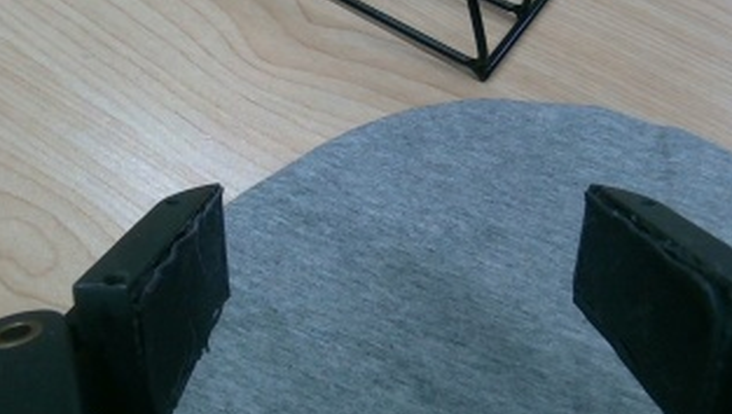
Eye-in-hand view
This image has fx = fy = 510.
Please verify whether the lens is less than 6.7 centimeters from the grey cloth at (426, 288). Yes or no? no
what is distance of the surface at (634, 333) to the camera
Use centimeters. The camera is 8.0 centimeters from the surface at (634, 333).
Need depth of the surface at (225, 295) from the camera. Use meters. Maybe 0.096 meters.
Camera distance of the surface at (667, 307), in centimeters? I'd say 7.2 centimeters.
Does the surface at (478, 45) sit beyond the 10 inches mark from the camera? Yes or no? no
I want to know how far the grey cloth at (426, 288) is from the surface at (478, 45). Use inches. Somewhere around 3.3 inches.
